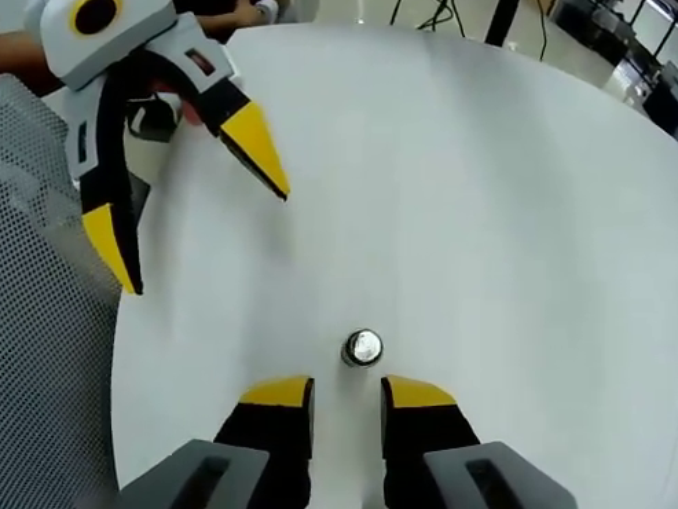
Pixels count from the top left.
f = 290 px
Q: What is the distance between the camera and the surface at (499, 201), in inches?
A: 7.8 inches.
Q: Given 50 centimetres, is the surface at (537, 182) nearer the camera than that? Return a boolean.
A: True
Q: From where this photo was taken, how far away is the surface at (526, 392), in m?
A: 0.143 metres.
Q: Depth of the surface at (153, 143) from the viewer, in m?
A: 0.223 metres.
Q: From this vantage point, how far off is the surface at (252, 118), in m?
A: 0.124 metres.
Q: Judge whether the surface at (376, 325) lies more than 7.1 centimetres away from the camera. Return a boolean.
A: True
